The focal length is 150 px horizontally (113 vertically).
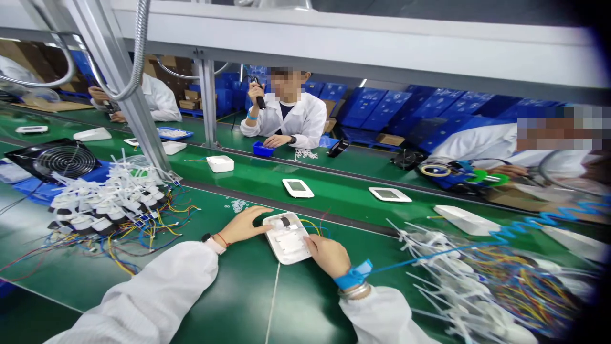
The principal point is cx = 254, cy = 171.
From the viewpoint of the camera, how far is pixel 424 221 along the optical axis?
508mm

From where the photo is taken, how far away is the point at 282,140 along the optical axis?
74.9cm

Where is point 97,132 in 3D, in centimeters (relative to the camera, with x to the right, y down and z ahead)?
(-80.9, -26.6, 76.9)

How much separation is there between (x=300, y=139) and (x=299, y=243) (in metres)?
0.67

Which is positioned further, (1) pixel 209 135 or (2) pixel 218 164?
(1) pixel 209 135

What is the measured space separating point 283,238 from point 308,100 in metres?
0.88

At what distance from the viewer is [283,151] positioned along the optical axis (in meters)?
0.95

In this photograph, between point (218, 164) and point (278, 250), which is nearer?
point (278, 250)

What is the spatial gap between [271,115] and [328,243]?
90.5cm

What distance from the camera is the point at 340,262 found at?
0.29 meters

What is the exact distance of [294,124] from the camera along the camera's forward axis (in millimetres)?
910

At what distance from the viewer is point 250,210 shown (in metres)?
0.36

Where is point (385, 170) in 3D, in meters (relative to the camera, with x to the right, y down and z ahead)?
(0.857, -0.011, 0.962)

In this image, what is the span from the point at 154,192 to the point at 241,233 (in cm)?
29.7

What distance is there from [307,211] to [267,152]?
1.355 ft

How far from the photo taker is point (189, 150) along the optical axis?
794 millimetres

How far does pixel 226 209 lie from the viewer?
1.454ft

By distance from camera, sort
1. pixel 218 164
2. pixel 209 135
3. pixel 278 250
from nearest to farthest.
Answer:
pixel 278 250 → pixel 218 164 → pixel 209 135

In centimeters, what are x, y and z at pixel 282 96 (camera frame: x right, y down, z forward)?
(14.3, -49.1, 73.0)

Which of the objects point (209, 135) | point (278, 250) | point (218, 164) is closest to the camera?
point (278, 250)

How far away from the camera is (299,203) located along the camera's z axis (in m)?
0.53

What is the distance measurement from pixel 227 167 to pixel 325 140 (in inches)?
50.75
